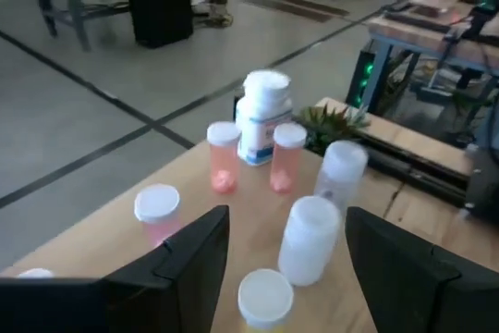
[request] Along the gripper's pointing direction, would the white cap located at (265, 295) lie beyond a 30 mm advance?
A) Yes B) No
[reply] B
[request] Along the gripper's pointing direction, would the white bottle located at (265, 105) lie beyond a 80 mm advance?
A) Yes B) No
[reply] A
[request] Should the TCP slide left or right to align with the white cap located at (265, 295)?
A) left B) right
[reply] A
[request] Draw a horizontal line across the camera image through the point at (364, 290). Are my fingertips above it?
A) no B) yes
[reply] B
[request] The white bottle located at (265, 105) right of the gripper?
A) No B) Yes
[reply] A
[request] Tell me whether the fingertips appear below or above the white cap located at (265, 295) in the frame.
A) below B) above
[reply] B
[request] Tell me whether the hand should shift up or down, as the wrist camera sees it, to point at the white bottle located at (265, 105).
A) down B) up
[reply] B
